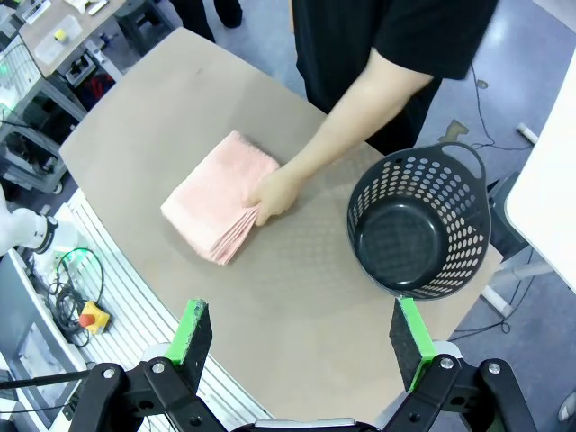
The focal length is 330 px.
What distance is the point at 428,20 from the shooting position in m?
0.369

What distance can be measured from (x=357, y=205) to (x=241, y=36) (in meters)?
1.988

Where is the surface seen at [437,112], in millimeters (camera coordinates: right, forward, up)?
(869, 1711, 643)

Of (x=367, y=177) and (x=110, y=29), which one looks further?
(x=110, y=29)

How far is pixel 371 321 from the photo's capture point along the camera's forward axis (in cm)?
64.2

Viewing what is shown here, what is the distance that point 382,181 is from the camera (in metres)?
0.595

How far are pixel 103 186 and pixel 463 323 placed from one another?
5.347ft

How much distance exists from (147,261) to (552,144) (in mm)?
1124

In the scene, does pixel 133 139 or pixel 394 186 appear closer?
pixel 394 186

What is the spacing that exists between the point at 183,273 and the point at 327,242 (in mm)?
337

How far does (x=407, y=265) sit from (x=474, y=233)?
0.584 feet

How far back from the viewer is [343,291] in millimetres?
667

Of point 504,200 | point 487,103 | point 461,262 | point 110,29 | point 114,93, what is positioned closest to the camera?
point 461,262

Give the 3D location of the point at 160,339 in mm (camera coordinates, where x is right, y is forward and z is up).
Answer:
(-366, 831, -335)

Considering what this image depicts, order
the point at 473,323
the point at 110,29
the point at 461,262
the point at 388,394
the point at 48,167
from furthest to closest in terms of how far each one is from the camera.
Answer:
the point at 110,29
the point at 48,167
the point at 473,323
the point at 388,394
the point at 461,262

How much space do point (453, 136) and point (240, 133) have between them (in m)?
1.396

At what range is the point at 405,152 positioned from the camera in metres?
0.513

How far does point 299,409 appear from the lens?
0.613 meters

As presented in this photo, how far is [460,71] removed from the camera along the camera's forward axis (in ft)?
1.401

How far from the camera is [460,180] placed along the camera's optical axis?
0.514 meters

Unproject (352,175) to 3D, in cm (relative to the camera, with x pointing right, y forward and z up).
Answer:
(14.2, 72.9, 10.5)

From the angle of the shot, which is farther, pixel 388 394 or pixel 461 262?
pixel 388 394

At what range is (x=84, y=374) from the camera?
26.81 inches
